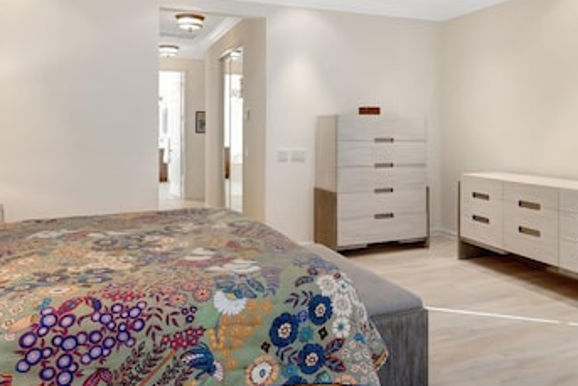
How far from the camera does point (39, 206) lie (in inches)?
167

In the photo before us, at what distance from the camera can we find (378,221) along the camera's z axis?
4793 millimetres

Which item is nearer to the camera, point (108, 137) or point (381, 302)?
point (381, 302)

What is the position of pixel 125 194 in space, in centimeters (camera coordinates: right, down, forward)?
(-142, -1, 450)

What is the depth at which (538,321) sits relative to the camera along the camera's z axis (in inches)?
123

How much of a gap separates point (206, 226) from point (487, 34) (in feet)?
11.9

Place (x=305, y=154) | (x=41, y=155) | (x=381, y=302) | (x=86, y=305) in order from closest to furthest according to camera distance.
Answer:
(x=86, y=305), (x=381, y=302), (x=41, y=155), (x=305, y=154)

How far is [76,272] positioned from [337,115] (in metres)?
3.22

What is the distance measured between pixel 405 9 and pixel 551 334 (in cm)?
359

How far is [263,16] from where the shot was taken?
4728 mm

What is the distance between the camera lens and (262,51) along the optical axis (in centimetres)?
488

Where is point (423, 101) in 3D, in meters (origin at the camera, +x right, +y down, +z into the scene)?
(1.53, -1.04, 5.39)

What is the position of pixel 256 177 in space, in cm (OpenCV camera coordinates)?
(-32, -18, 521)

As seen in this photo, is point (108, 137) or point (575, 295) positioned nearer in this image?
point (575, 295)

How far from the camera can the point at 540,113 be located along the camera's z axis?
4136mm

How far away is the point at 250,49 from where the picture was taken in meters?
5.22

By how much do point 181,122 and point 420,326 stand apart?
6.62m

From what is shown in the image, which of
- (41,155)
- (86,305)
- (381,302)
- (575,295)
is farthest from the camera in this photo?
(41,155)

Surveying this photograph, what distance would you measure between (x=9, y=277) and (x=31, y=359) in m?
0.45

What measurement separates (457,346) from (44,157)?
347cm

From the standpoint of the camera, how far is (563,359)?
2603 millimetres

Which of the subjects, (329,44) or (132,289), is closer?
(132,289)

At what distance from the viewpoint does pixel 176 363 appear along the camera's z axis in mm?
1542
